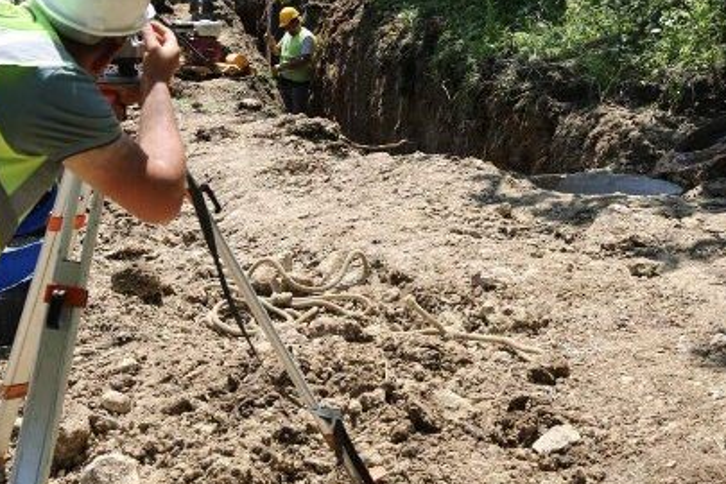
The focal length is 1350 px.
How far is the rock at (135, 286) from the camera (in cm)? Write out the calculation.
Opposite edges: (113, 272), (165, 293)
Physical span: about 23.6 cm
Apparent span = sqrt((165 - 113)^2 + (293 - 272)^2) = 56 px
Distance from the camera = focal length * physical span / apparent span = 1350 * 23.6 / 56 = 568.9 cm
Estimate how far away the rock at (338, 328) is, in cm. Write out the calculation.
Opposite edges: (307, 333), (370, 340)
Physical span: about 24.3 cm
Apparent span = sqrt((370 - 307)^2 + (340 - 333)^2) = 63 px
Distance from the camera = focal length * physical span / apparent span = 1350 * 24.3 / 63 = 520.7 cm
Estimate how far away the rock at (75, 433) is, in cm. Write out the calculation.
Opposite edges: (79, 403), (67, 470)
Physical span: about 21.8 cm
Apparent span = sqrt((79 - 67)^2 + (470 - 403)^2) = 68 px
Distance from the camera = focal length * physical span / apparent span = 1350 * 21.8 / 68 = 432.8 cm
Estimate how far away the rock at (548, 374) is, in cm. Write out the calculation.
Opposite edges: (528, 378), (570, 368)
Physical span: about 15.7 cm
Apparent span = sqrt((570 - 528)^2 + (378 - 368)^2) = 43 px
Distance from the camera = focal length * physical span / apparent span = 1350 * 15.7 / 43 = 492.9 cm
